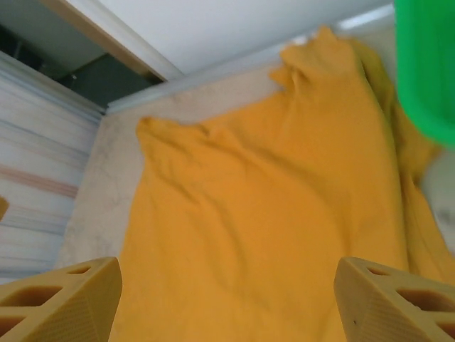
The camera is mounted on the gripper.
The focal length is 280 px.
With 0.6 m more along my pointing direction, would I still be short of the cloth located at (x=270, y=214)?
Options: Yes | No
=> No
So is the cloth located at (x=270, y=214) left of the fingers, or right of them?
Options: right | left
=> right
